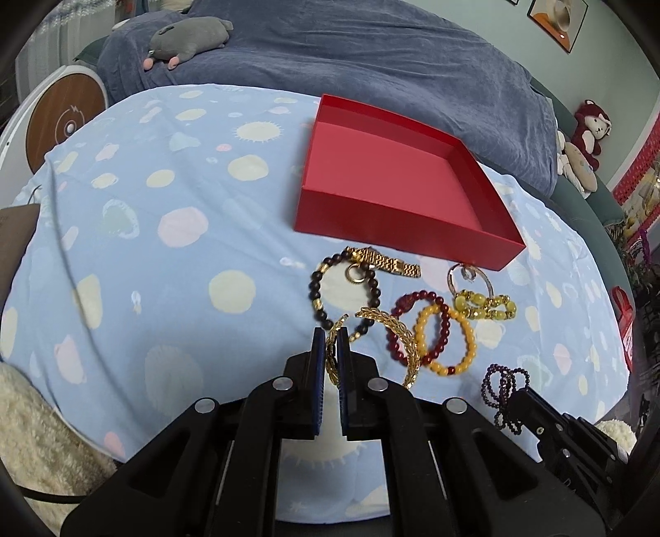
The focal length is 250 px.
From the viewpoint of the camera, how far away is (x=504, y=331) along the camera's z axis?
8.22 inches

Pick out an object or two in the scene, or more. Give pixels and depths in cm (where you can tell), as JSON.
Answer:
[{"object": "purple bead bracelet", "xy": [500, 378]}, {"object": "grey plush toy", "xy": [190, 37]}, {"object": "dark blue blanket", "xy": [371, 54], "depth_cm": 86.6}, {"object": "gold braided chain bracelet", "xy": [402, 335]}, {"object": "cream fluffy rug", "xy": [37, 438]}, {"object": "empty red box", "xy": [392, 231], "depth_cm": 21.1}]

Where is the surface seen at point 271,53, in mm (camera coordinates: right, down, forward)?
(-264, -958, 808)

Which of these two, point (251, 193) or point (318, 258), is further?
point (251, 193)

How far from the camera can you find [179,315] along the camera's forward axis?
15.0cm

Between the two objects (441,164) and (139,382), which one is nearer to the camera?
(139,382)

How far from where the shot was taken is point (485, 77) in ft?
2.924

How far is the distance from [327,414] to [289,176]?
0.227m

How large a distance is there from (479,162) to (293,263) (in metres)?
0.495

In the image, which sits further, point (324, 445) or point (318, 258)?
point (318, 258)

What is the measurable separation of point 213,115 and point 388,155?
27.4 cm

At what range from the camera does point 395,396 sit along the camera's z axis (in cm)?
6.7

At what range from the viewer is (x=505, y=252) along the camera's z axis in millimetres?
225

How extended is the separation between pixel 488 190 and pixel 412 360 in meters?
0.273

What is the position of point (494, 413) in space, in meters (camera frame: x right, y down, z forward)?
(0.141, 0.124, 0.158)

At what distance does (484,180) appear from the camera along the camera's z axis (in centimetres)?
29.2

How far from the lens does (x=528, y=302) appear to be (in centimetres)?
23.8

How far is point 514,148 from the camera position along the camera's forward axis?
84.8cm
